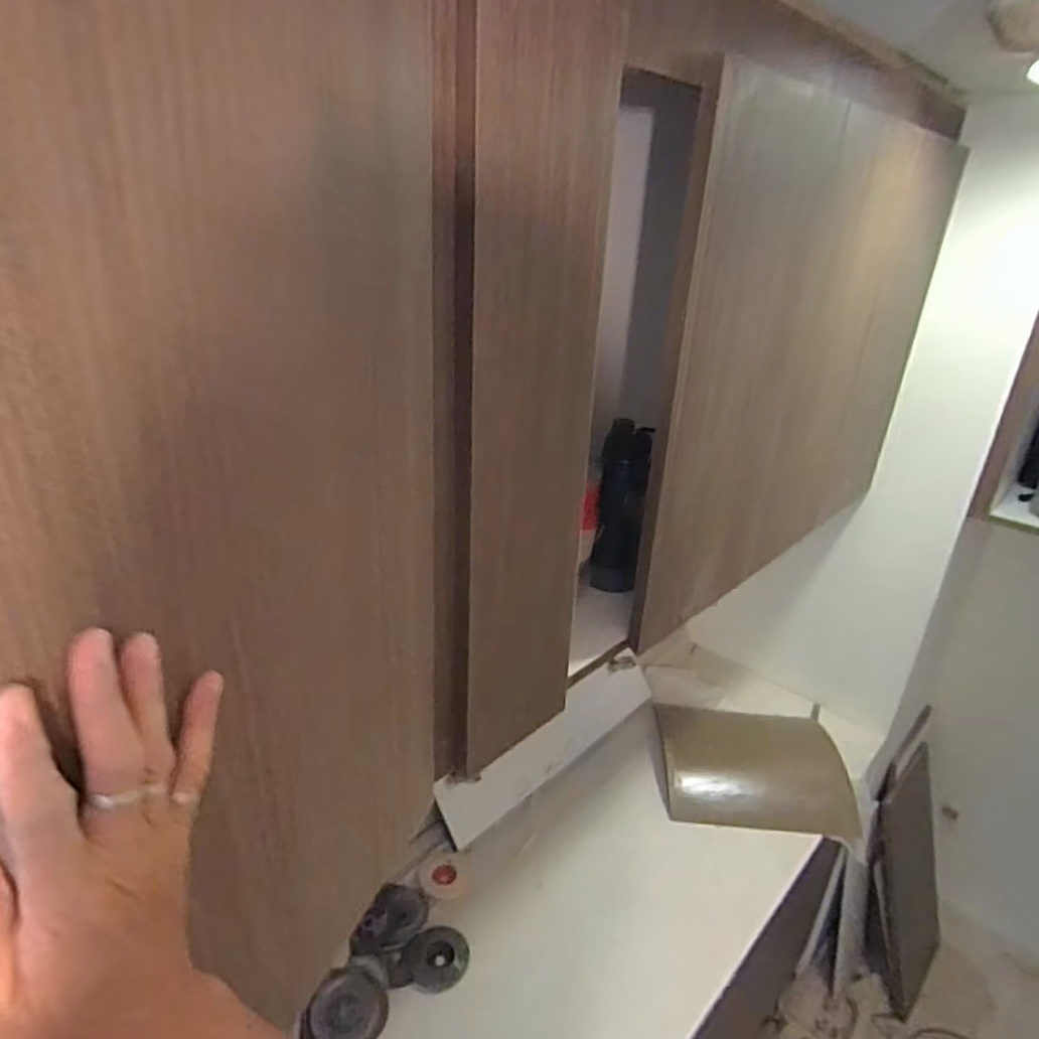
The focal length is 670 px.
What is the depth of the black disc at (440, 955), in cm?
112.8
